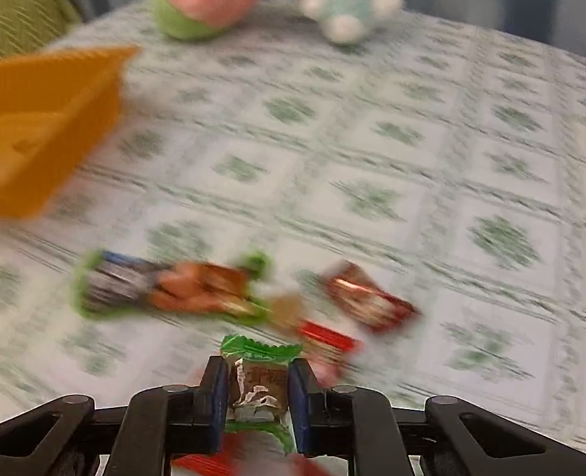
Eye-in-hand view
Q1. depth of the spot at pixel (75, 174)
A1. roughly 14.2 inches

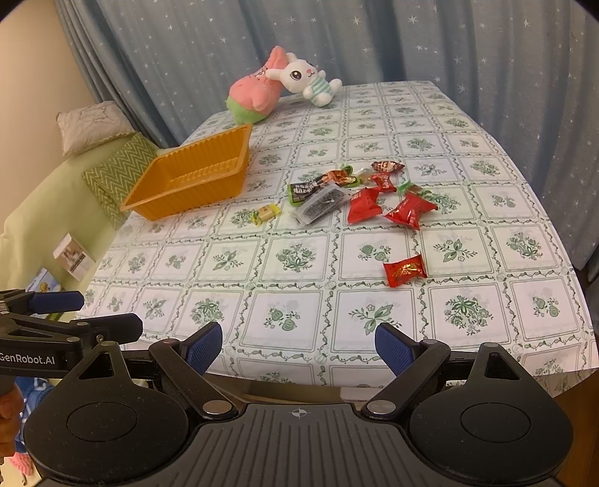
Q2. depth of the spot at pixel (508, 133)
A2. roughly 28.1 inches

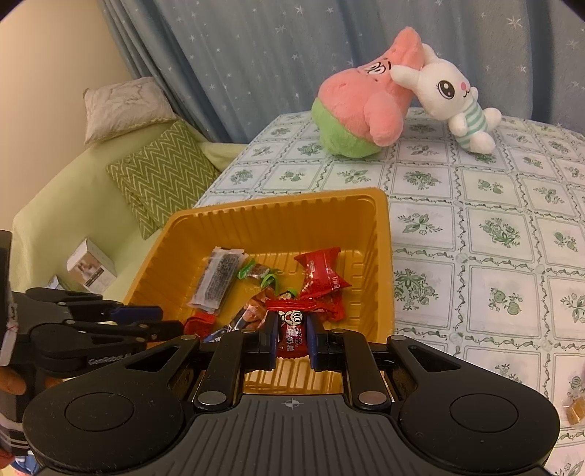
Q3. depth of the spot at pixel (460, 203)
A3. roughly 11.5 inches

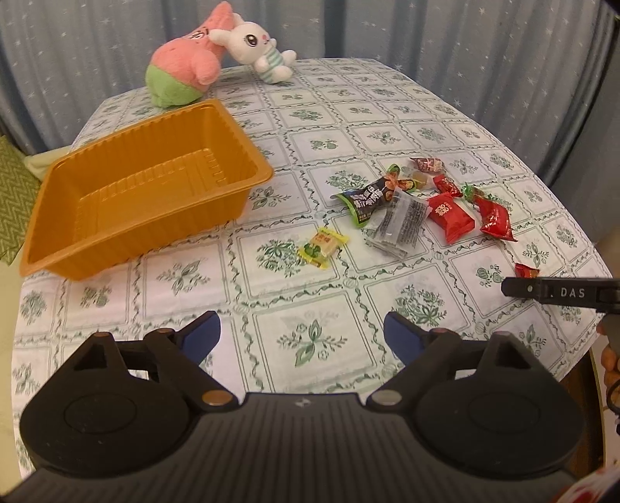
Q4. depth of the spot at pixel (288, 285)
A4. roughly 10.1 inches

